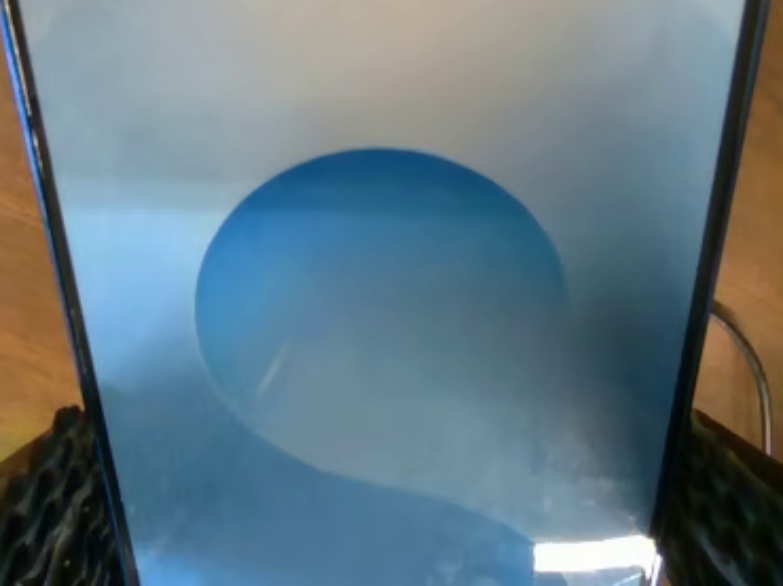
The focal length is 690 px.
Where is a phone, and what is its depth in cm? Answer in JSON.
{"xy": [384, 64], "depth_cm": 7.2}
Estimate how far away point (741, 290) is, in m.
0.32
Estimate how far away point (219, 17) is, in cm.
7.0
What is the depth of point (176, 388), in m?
0.09
